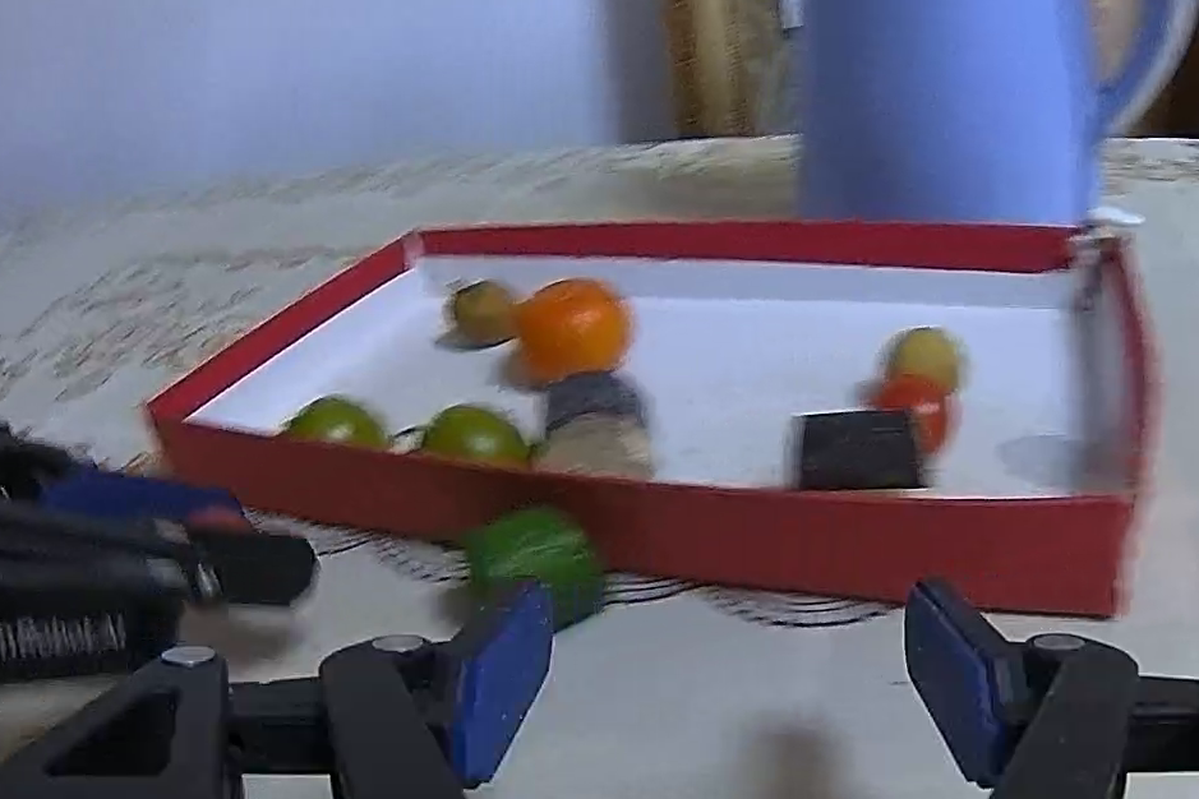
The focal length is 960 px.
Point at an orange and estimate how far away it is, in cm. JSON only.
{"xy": [572, 327], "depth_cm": 33.5}
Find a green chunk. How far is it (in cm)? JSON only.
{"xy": [544, 545], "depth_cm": 22.2}
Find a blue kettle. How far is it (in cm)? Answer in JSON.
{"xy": [948, 84], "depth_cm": 40.3}
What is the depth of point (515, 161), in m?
0.73
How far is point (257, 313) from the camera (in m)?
0.47
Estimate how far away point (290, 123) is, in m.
1.14
